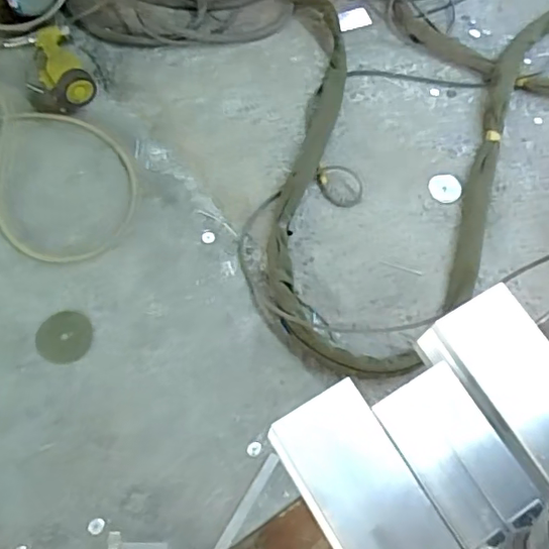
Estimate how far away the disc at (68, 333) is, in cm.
119.8
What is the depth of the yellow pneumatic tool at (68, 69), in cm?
139.9
